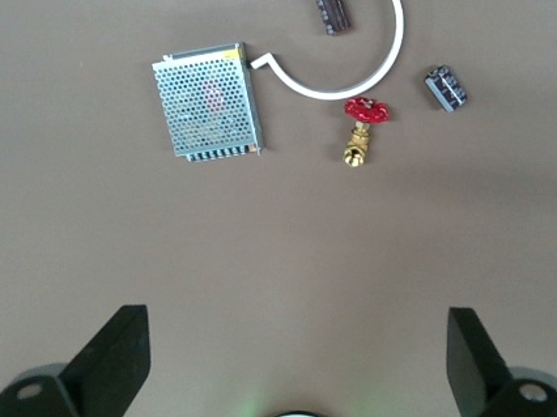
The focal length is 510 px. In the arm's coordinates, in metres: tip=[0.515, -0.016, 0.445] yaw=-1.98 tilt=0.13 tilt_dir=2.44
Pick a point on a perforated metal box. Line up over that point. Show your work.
Perforated metal box: at (202, 83)
Where the gripper would land: (335, 115)
Error right in the picture: about -0.147 m
Error up in the picture: about 0.044 m
Picture right, in the arm's axes = (cos(yaw), sin(yaw)) = (cos(-1.98), sin(-1.98)) = (-0.398, -0.917)
Picture up, in the arm's axes = (-sin(yaw), cos(yaw)) = (0.917, -0.398)
Move = error right * picture right + error up * picture up = -0.147 * (-0.398, -0.917) + 0.044 * (0.917, -0.398) = (0.099, 0.117) m
Goal = tip + move = (0.515, -0.016) + (0.099, 0.117) = (0.614, 0.101) m
Length of the move = sqrt(0.099^2 + 0.117^2) = 0.153 m
Lined up before the move (within 0.02 m)? 0.153 >= 0.02, so no
